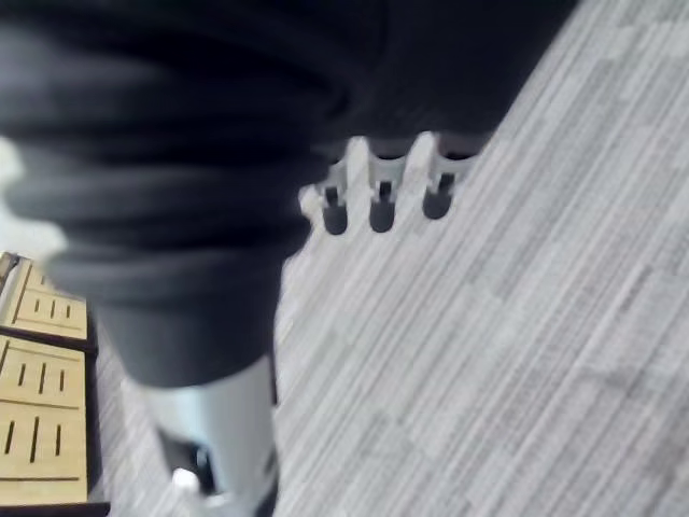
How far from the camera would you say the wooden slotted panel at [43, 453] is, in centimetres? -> roughly 111.3 centimetres
